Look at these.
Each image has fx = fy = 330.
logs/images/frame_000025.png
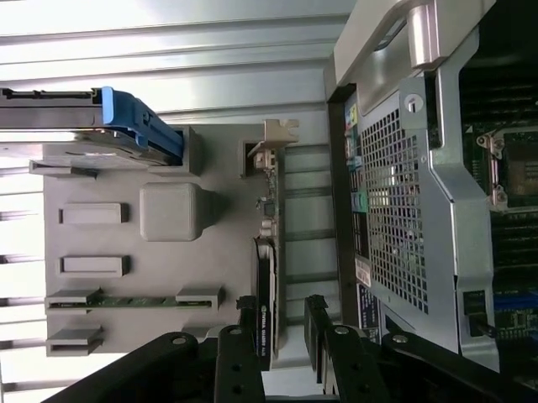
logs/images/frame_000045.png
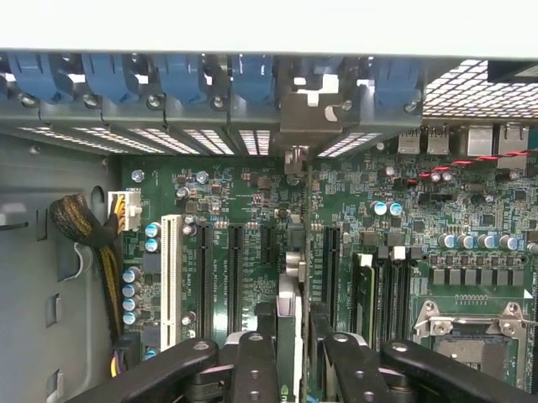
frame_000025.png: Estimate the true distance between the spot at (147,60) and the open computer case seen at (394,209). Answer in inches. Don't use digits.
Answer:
ten inches
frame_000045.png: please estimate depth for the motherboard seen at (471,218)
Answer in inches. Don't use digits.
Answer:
nine inches
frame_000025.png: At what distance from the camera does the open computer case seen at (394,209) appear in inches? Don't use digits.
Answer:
eight inches
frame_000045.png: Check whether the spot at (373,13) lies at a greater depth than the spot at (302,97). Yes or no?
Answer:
no
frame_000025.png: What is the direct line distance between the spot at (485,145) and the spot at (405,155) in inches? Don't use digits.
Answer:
six inches
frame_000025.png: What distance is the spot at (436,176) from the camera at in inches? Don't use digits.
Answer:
six inches
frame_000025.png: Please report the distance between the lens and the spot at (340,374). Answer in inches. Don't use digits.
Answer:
three inches
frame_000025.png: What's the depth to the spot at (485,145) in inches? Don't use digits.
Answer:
eleven inches
